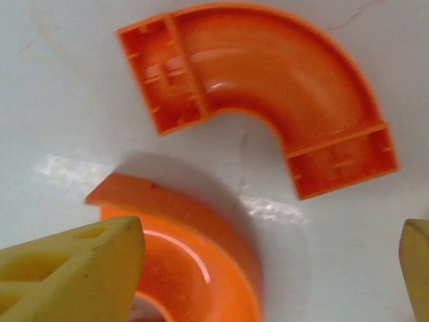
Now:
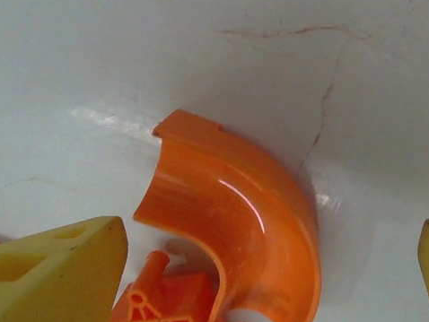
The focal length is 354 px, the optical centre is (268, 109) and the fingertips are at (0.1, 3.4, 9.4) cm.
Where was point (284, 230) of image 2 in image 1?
[227, 277]
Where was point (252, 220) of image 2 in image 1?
[196, 270]
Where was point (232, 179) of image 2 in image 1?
[171, 235]
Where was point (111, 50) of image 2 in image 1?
[42, 126]
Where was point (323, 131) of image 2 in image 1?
[247, 174]
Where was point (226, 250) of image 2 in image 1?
[174, 301]
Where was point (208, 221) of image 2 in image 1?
[154, 277]
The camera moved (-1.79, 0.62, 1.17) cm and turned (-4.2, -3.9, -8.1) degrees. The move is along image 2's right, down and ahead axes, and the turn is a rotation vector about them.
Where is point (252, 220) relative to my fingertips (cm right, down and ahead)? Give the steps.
Same point in image 1: (196, 270)
Lens distortion: small
Corrected for the turn = (196, 270) rotated by (4.2, 3.9, 8.1) degrees = (203, 228)
Disparity in x = 203 - 252 = -49 px
Pixels from centre = 203 - 268 = -65 px
Depth = (focal length * move right - pixels from centre * move ahead) / disparity = (354 * (-1.79) - (-65) * 1.17) / (-49) = (-633.66 - (-76.05)) / (-49) = -557.61 / (-49) = 11.4 cm
Right of the camera = (x - centre x) * depth / focal length = (252 - 268) * 11.4 / 354 = -0.5 cm
Down from the camera = (y - centre y) * depth / focal length = (220 - 109) * 11.4 / 354 = 3.6 cm
From the fingertips = (right, down, depth) - fingertips = (-0.5, 3.6, 11.4) - (0.1, 3.4, 9.4) = (-0.6, 0.2, 2.0) cm
Between the fingers? no
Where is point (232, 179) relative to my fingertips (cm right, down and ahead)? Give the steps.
Same point in image 1: (171, 235)
Lens distortion: small
Corrected for the turn = (171, 235) rotated by (4.2, 3.9, 8.1) degrees = (184, 192)
Disparity in x = 184 - 232 = -48 px
Pixels from centre = 184 - 268 = -84 px
Depth = (focal length * move right - pixels from centre * move ahead) / disparity = (354 * (-1.79) - (-84) * 1.17) / (-48) = (-633.66 - (-98.28)) / (-48) = -535.38 / (-48) = 11.2 cm
Right of the camera = (x - centre x) * depth / focal length = (232 - 268) * 11.2 / 354 = -1.1 cm
Down from the camera = (y - centre y) * depth / focal length = (179 - 109) * 11.2 / 354 = 2.2 cm
From the fingertips = (right, down, depth) - fingertips = (-1.1, 2.2, 11.2) - (0.1, 3.4, 9.4) = (-1.2, -1.2, 1.8) cm
Between the fingers? no
